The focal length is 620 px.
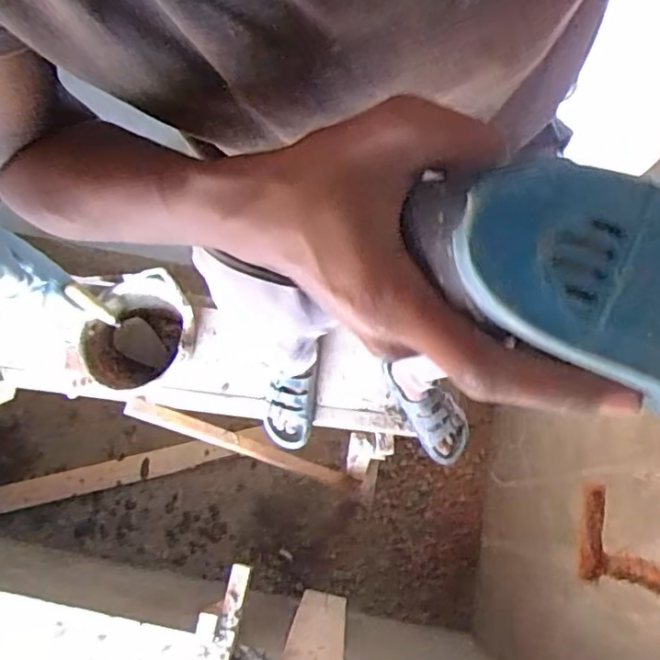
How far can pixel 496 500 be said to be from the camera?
7.096ft

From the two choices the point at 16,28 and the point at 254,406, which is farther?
the point at 254,406

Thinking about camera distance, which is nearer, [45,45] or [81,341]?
[45,45]

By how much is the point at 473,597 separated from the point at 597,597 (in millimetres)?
961

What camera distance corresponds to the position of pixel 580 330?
0.513 feet

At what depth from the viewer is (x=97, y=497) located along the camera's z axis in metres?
2.277

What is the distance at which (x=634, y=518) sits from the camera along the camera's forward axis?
1.162 m

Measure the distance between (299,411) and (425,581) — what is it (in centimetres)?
110.9

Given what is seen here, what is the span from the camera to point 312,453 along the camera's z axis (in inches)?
83.30

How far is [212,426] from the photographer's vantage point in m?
1.541

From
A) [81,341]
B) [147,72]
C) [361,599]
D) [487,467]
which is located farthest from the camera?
[487,467]

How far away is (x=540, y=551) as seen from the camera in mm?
1600

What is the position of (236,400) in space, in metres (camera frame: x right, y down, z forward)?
(-0.217, 0.164, 1.434)

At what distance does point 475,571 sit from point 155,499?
120.1cm

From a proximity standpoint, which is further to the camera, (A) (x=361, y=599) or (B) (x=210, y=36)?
(A) (x=361, y=599)

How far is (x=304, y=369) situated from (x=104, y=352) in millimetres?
428

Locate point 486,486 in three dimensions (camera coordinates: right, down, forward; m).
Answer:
(0.580, 0.580, 2.282)

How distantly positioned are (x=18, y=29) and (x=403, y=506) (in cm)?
216.2

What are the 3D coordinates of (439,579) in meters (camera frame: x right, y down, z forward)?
(0.386, 0.878, 2.170)

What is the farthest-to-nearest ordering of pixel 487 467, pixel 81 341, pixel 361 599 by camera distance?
pixel 487 467, pixel 361 599, pixel 81 341

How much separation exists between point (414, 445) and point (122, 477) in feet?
3.684

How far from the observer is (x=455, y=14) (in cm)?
28.0

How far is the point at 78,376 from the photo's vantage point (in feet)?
4.676
